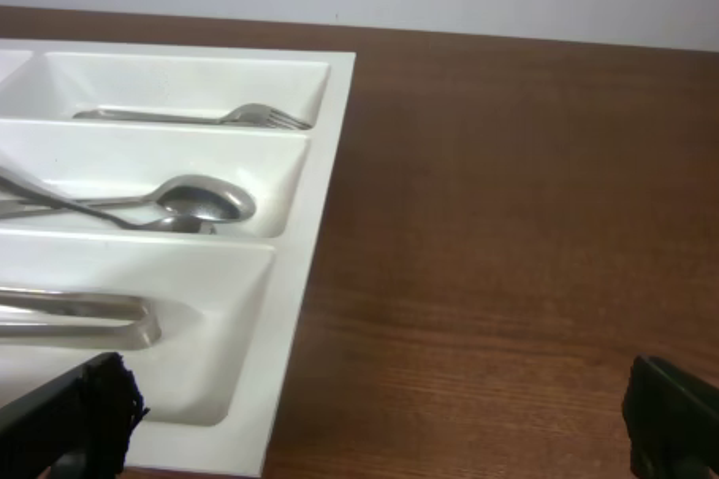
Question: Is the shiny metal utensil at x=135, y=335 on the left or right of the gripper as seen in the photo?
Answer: Looks like left.

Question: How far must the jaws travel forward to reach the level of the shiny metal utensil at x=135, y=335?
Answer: Estimated 16.0 cm.

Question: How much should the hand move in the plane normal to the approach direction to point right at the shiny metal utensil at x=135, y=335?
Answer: You'd move 13.9 cm left and 12.6 cm down.

